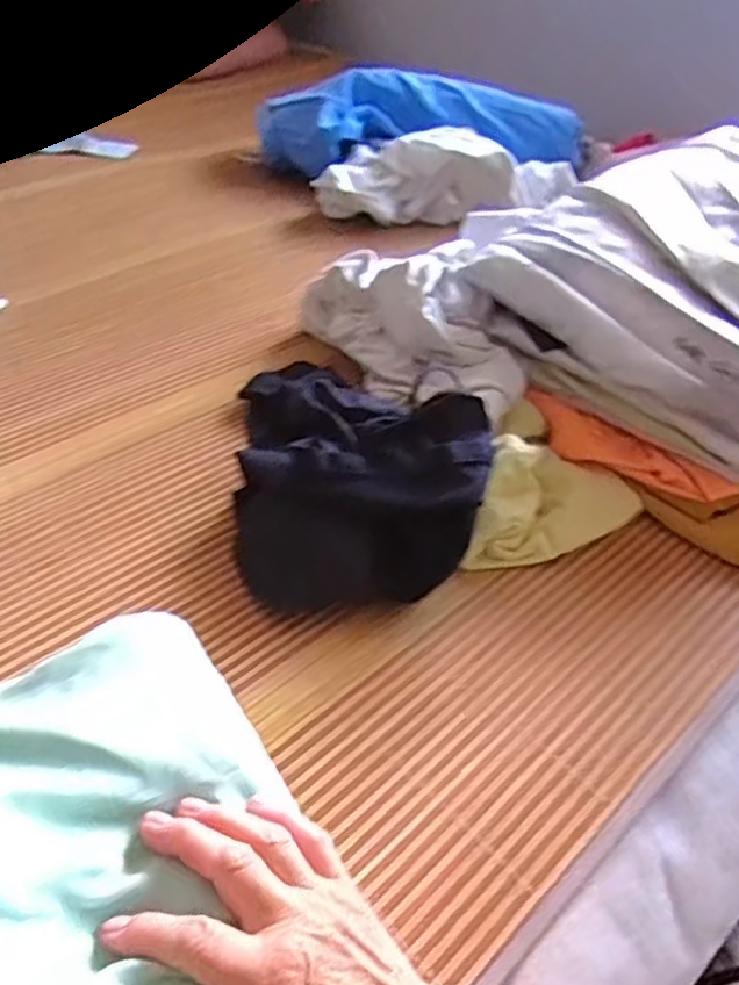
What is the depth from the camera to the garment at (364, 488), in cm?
57.5
